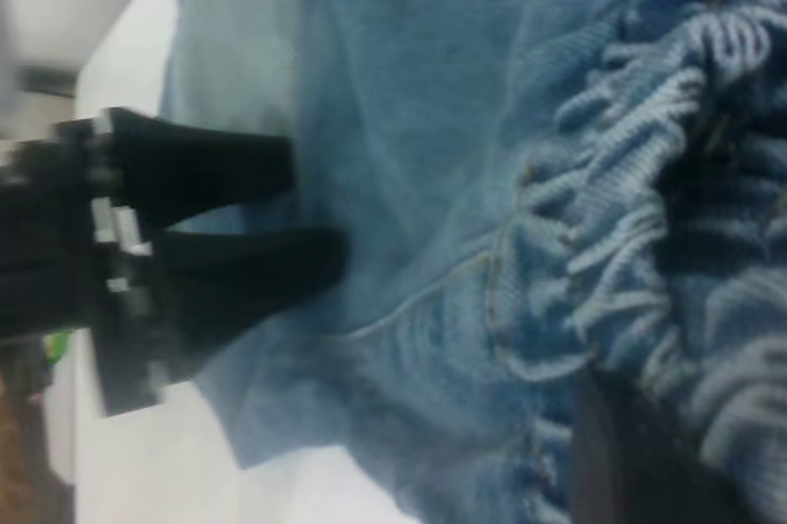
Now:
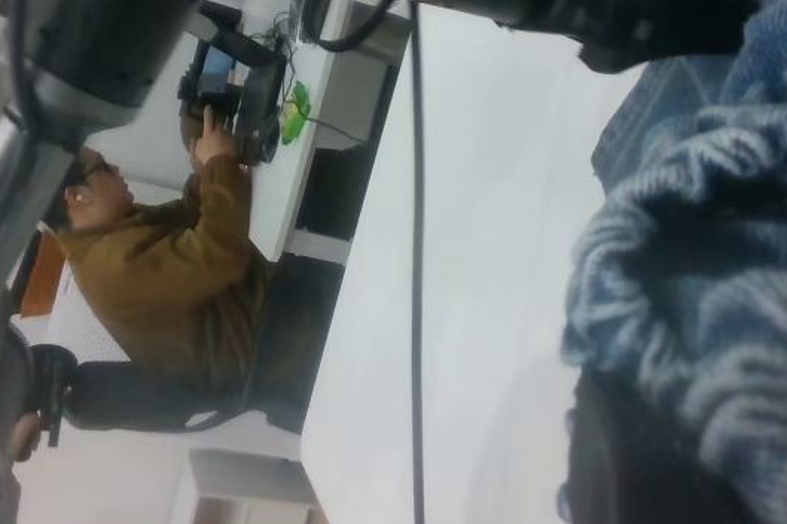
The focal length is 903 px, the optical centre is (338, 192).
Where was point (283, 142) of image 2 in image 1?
[56, 360]
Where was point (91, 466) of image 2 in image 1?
out of view
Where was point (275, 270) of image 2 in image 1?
hidden
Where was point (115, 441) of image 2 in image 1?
out of view
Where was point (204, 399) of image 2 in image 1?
out of view
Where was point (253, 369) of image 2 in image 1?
out of view
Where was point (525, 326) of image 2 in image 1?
[162, 467]
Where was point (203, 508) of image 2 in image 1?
out of view
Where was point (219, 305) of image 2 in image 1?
out of view
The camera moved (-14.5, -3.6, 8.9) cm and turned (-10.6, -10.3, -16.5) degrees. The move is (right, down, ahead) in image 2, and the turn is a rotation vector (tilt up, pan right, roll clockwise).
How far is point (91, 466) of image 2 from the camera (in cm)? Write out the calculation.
Same point in image 1: out of view, so can't triangulate
Depth by eye: about 334.9 cm
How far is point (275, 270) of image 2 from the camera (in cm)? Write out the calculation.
Same point in image 1: hidden, so can't triangulate
Depth by eye: about 207.7 cm
